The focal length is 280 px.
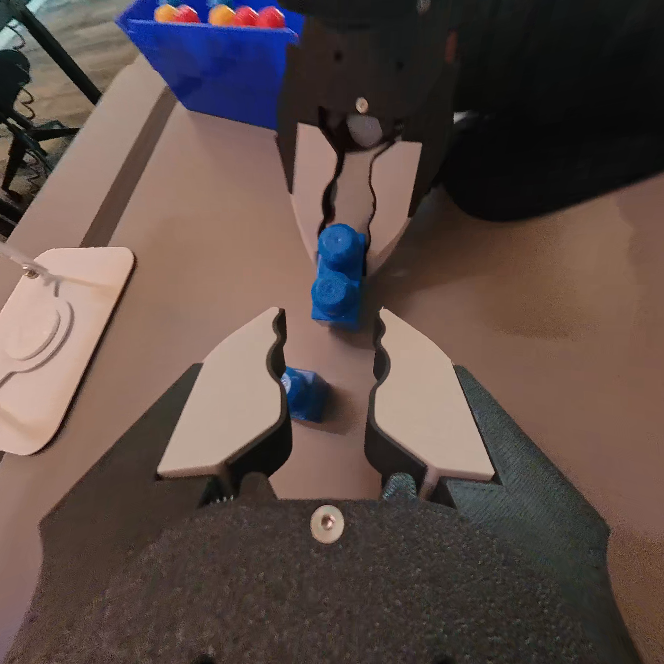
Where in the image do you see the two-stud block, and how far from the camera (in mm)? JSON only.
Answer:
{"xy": [338, 284], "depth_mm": 172}

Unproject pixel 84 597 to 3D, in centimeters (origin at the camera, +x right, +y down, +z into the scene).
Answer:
(-3.8, 4.1, 4.3)

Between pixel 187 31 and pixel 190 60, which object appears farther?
pixel 190 60

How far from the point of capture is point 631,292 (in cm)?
19.4

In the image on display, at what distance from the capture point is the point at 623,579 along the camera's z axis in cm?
14.5

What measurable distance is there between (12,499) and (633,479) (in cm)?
46.2

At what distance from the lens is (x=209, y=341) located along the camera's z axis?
0.26 m

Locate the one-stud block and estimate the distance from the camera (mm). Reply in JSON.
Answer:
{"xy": [303, 395], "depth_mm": 177}

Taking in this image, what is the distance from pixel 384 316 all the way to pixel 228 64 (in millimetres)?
351

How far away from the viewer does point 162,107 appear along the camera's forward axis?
440mm

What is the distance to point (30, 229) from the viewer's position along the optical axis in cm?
39.4

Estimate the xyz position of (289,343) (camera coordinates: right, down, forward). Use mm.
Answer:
(-37, 10, 239)

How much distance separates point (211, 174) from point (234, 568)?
409mm

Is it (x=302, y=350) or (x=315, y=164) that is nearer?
(x=315, y=164)

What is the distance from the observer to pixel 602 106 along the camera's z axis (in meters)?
0.21

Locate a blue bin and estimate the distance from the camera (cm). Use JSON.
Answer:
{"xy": [222, 79], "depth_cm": 31.7}

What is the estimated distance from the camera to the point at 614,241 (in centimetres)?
20.9

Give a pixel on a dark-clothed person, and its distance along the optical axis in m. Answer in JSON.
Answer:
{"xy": [556, 126], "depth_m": 0.230}

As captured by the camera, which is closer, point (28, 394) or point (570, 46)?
point (570, 46)

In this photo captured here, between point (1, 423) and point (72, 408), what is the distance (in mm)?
78

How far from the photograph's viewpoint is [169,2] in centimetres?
33.6

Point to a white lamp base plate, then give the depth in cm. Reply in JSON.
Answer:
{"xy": [54, 341], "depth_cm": 28.9}
